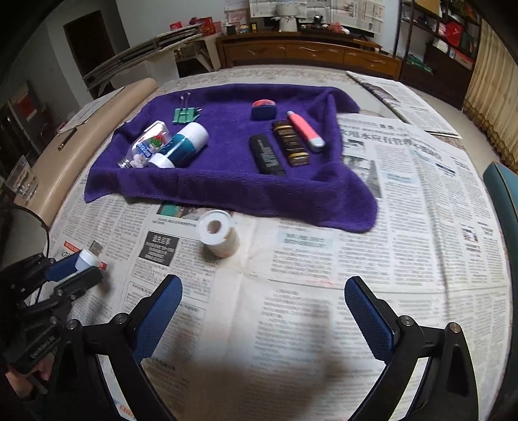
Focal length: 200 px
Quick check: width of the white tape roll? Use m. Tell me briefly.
Maybe 0.029 m.

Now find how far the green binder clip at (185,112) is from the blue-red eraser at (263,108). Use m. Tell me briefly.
Close to 0.130 m.

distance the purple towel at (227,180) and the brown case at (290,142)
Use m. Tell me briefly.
Somewhere around 0.094 m.

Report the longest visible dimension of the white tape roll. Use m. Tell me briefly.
Roughly 0.040 m.

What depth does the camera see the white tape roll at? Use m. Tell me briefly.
About 0.142 m.

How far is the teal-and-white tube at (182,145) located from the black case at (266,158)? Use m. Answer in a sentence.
That's roughly 0.095 m.

